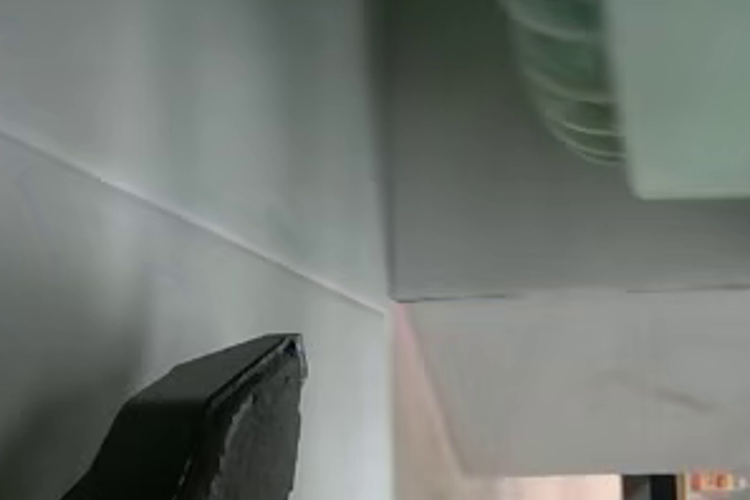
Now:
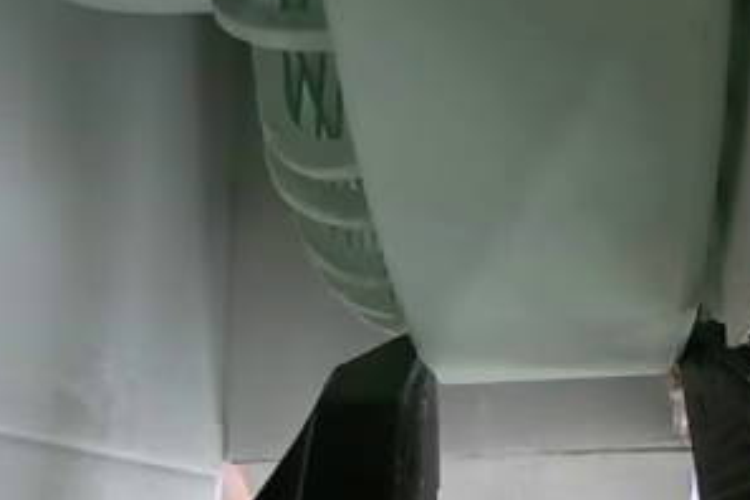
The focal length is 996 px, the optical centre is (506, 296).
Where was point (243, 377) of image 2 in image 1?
[406, 211]
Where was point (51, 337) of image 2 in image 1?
[271, 139]
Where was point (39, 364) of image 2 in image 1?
[265, 162]
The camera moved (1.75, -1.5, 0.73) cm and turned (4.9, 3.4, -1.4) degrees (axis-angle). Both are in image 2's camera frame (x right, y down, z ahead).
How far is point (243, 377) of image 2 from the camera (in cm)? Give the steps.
Same point in image 1: (406, 211)
Lens distortion: small
Corrected for the turn = (406, 211) rotated by (-4.9, -3.4, 1.4) degrees = (347, 293)
Shift in x = 347 - 243 = 104 px
Pixels from centre = 347 - 506 = -159 px
Depth = (focal length × move right - pixels from centre × move ahead) / shift = (996 × 1.75 - (-159) × 0.73) / 104 = (1743 - (-116.07)) / 104 = 1859.07 / 104 = 17.9 cm
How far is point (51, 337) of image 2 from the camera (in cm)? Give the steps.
Same point in image 1: (271, 139)
Lens distortion: small
Corrected for the turn = (271, 139) rotated by (-4.9, -3.4, 1.4) degrees = (213, 217)
Shift in x = 213 - 51 = 162 px
Pixels from centre = 213 - 506 = -293 px
Depth = (focal length × move right - pixels from centre × move ahead) / shift = (996 × 1.75 - (-293) × 0.73) / 162 = (1743 - (-213.89)) / 162 = 1956.89 / 162 = 12.1 cm
